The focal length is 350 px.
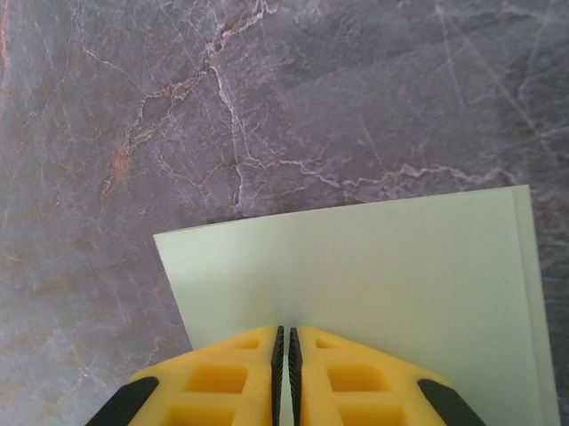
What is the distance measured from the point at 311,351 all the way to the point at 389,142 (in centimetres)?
4.6

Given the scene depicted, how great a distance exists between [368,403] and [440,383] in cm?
1.5

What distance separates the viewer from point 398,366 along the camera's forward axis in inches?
2.63

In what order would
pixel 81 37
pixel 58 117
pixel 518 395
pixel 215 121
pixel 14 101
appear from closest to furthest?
pixel 518 395 < pixel 215 121 < pixel 81 37 < pixel 58 117 < pixel 14 101

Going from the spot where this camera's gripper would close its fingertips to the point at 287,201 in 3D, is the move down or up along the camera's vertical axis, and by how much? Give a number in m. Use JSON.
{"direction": "up", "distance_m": 0.037}

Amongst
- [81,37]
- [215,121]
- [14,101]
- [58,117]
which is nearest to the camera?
[215,121]

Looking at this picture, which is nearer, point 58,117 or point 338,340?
point 338,340

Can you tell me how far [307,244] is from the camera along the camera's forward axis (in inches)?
3.27

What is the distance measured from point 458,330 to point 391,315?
13 millimetres

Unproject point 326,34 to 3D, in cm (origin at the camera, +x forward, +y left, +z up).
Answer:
(7.1, -0.8, 3.6)

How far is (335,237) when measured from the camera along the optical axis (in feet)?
0.256

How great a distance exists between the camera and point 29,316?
250mm

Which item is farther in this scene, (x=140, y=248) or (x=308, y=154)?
(x=140, y=248)

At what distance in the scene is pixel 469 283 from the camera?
6.3 cm

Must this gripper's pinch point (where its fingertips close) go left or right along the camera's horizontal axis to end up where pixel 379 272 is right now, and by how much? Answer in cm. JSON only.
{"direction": "right", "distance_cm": 1.9}

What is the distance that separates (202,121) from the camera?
0.322 feet

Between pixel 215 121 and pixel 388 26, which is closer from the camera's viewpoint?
pixel 388 26

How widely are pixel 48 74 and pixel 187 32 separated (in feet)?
0.317

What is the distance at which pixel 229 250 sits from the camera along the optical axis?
99 millimetres

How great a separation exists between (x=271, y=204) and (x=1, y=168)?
0.222m

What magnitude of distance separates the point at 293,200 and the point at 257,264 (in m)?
0.022

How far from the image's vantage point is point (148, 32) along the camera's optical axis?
10.5 centimetres

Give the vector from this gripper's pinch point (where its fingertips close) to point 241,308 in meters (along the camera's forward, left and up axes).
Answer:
(0.007, 0.014, 0.007)

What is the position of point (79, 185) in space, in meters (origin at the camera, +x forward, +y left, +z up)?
(0.155, 0.094, 0.011)

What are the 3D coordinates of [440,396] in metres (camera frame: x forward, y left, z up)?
(0.058, -0.025, -0.031)

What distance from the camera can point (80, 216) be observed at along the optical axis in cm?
16.1

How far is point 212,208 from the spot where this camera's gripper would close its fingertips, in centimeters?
4.4
